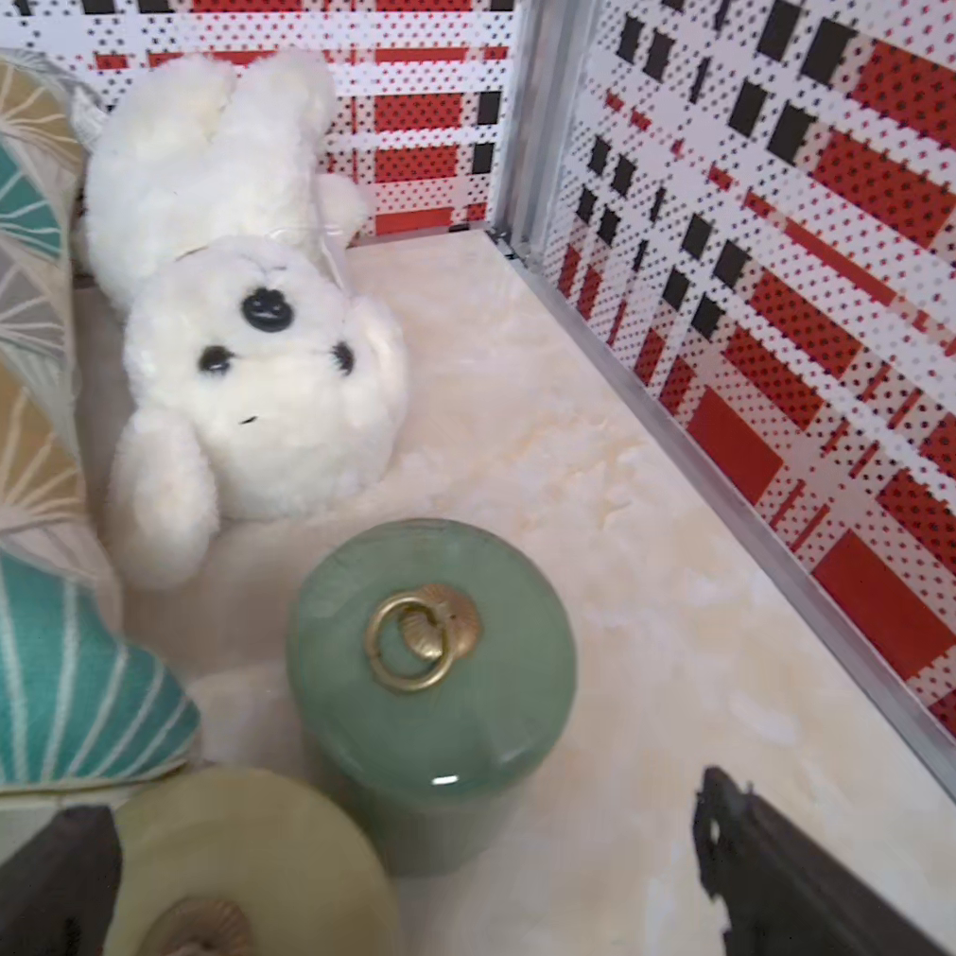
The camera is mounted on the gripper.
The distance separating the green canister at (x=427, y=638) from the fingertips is 77 mm.
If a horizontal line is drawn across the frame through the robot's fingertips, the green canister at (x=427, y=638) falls above it.
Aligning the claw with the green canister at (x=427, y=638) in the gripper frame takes 6 mm to the right and 21 mm down.
